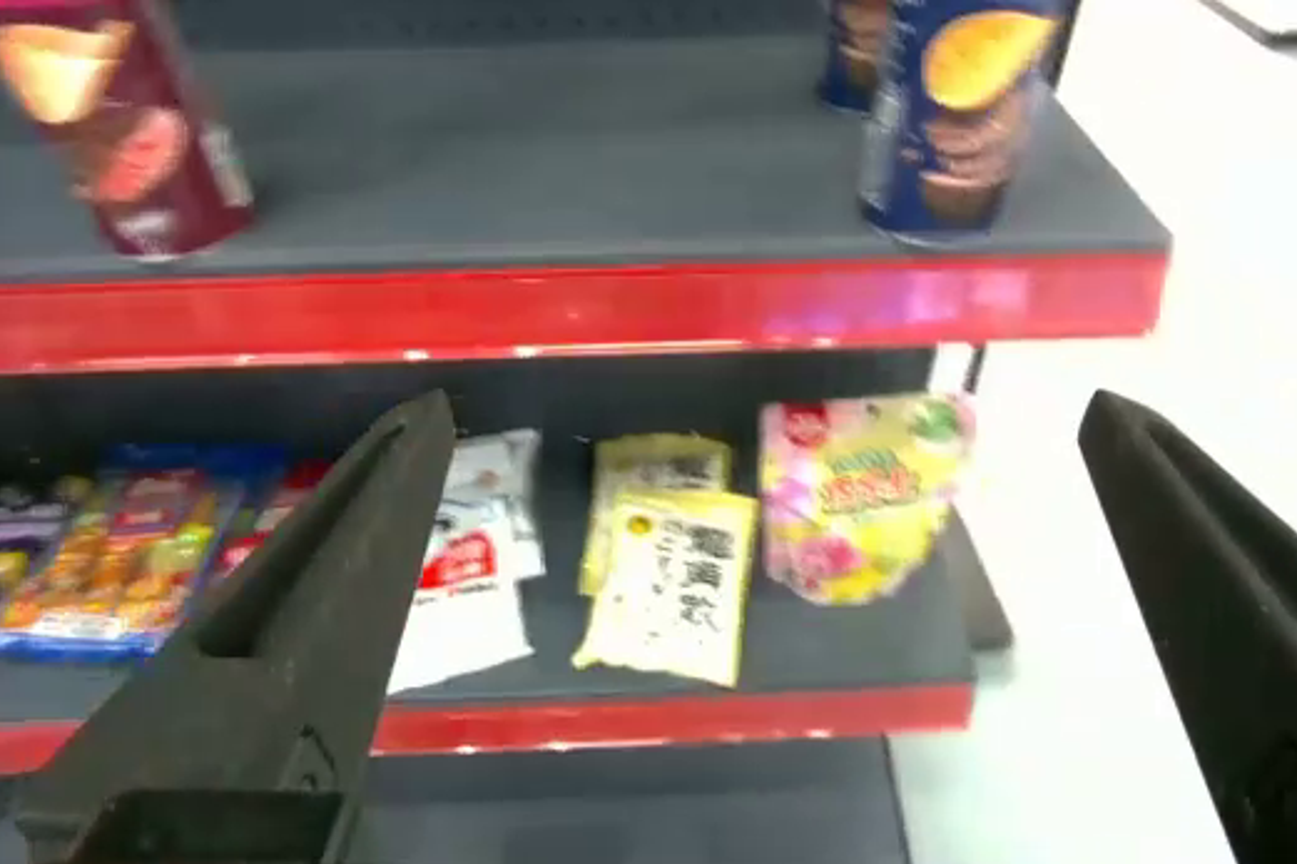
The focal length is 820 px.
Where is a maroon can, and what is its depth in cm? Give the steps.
Location: (85, 53)
Opposite edges: (55, 141), (188, 72)
Apparent size = sqrt((188 - 55)**2 + (141 - 72)**2) = 150 px
True size ~ 5.8 cm
Depth = focal length * true size / apparent size = 820 * 5.8 / 150 = 31.7 cm
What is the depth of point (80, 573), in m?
0.728
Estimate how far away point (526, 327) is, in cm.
37.7
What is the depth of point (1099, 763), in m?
1.184
